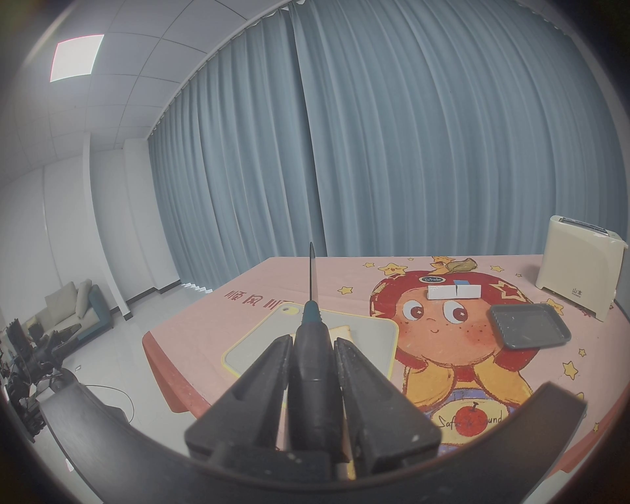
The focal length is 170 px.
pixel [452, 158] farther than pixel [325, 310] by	34.7 cm
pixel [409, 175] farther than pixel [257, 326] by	52.3 cm
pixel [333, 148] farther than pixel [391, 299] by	63.0 cm
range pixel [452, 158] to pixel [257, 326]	113.8 cm
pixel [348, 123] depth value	85.8 cm
